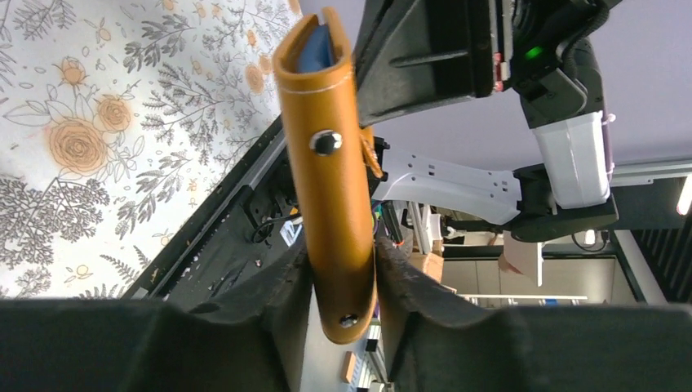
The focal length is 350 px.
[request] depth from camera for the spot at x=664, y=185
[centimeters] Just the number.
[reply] 78.6
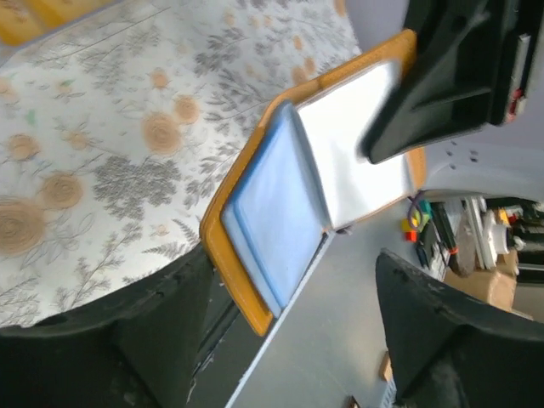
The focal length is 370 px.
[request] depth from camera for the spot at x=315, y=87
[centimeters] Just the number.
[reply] 17.8
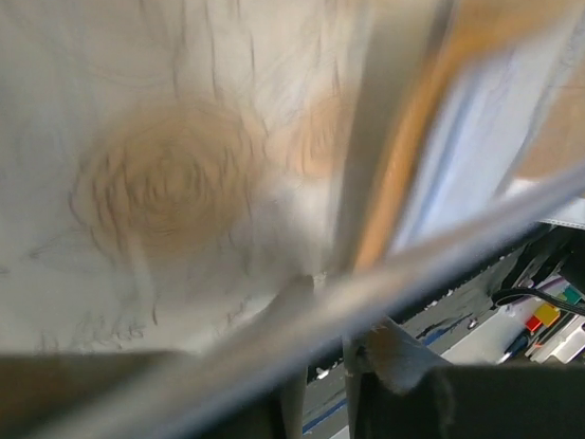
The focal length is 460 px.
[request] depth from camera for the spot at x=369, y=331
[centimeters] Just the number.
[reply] 9.5
